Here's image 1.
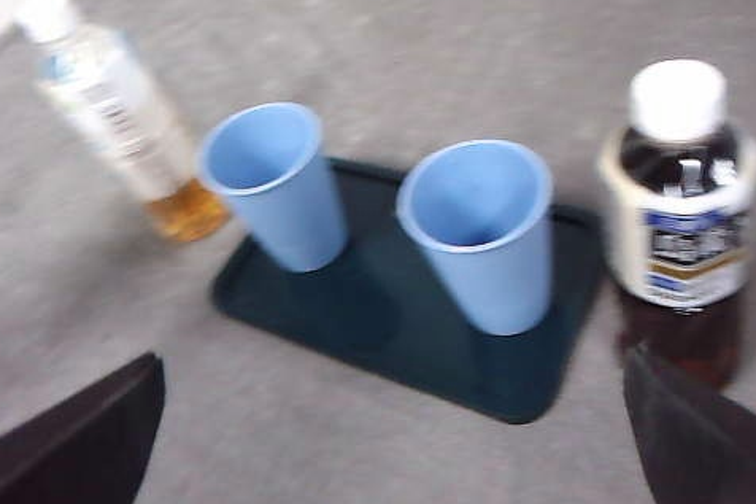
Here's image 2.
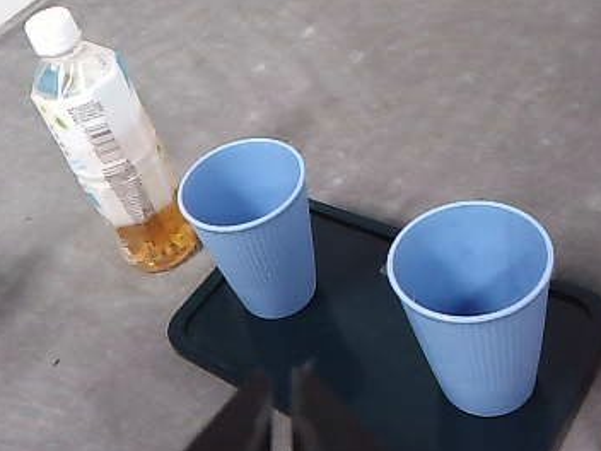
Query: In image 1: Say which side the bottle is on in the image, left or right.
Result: left
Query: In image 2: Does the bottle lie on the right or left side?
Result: left
